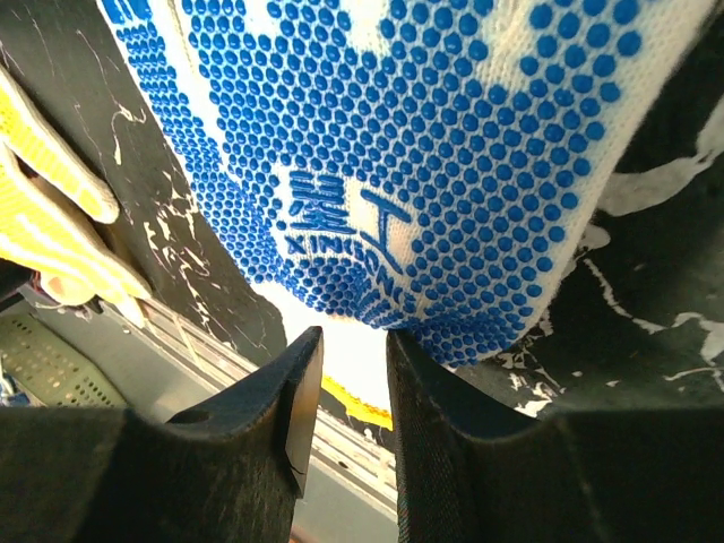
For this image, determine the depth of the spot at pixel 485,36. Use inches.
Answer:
around 2.7 inches
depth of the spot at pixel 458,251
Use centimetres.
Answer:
around 9.9 centimetres
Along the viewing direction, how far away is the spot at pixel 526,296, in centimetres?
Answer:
around 9.8 centimetres
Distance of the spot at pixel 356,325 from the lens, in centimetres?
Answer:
around 14.6 centimetres
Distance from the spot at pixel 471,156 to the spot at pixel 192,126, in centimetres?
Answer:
around 8.5 centimetres
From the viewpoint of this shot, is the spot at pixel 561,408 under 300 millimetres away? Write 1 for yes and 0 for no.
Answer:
1
